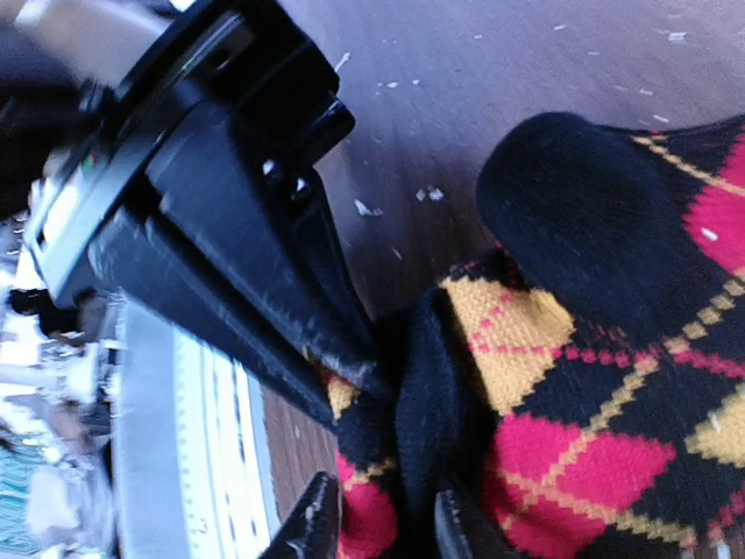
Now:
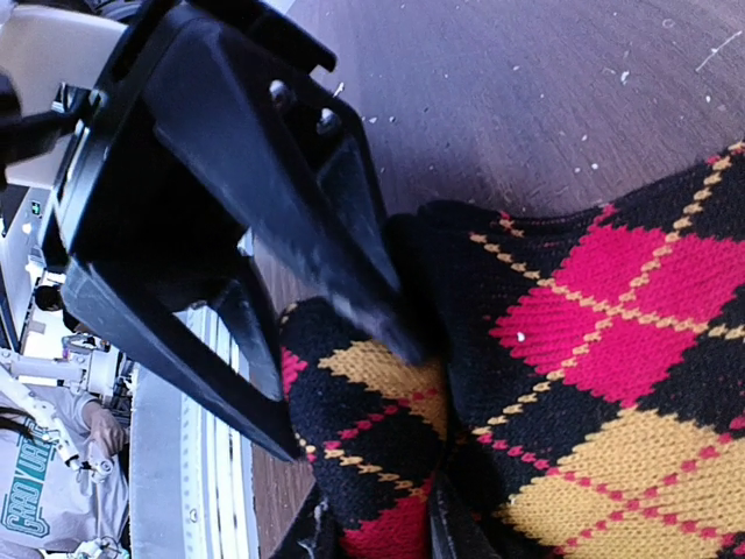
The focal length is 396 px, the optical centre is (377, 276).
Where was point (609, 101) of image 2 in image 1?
[665, 59]
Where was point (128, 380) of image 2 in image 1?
[107, 385]
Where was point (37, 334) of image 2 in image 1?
[11, 343]
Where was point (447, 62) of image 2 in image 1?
[477, 23]
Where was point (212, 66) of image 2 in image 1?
moved
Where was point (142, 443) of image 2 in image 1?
[130, 450]
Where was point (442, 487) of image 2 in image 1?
on the gripper
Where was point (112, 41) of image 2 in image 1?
out of view
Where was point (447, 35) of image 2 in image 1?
out of view
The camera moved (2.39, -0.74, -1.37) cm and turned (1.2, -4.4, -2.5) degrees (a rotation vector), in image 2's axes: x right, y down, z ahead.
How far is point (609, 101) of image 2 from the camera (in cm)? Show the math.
Match in image 1: (665, 59)
Lens distortion: too large to triangulate
Estimated depth ≈ 8.2 cm
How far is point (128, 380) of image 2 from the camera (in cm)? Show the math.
Match in image 1: (107, 385)
Lens distortion: too large to triangulate
Estimated depth ≈ 65.7 cm
